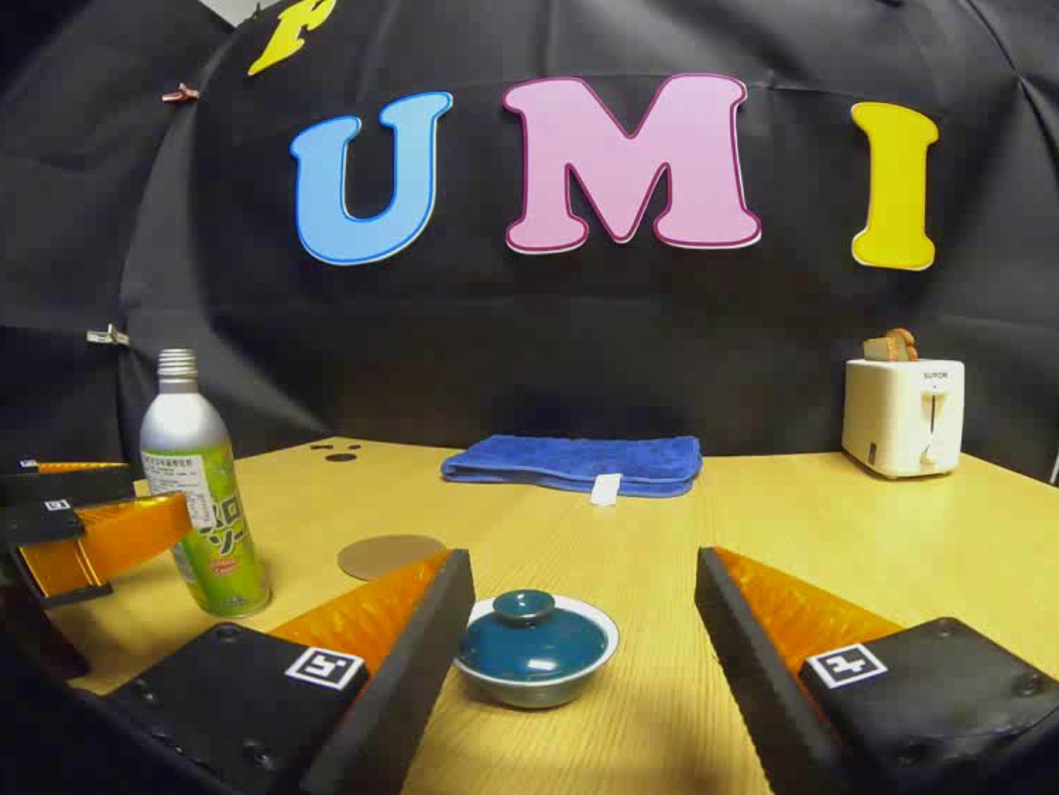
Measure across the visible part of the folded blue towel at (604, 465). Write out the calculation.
Physical size: about 36.6 cm
Edges: (442, 464), (701, 466)
Apparent size = sqrt((701 - 442)^2 + (466 - 464)^2) = 259 px
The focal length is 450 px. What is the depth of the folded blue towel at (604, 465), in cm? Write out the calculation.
Depth = focal length * physical size / apparent size = 450 * 36.6 / 259 = 63.6 cm
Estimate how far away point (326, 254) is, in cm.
67.8
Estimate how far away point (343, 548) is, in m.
0.34
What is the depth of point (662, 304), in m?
0.66
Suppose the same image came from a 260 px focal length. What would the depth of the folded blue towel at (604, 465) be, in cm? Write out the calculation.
Depth = focal length * physical size / apparent size = 260 * 36.6 / 259 = 36.7 cm
